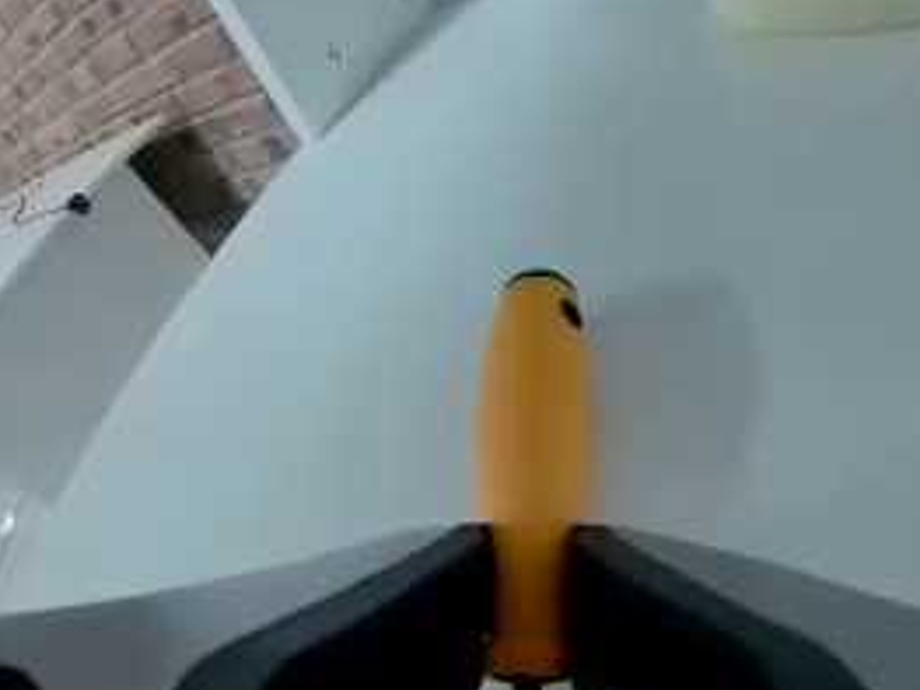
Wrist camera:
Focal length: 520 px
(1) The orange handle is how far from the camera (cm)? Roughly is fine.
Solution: 11 cm
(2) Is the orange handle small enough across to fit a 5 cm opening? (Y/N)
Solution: Y
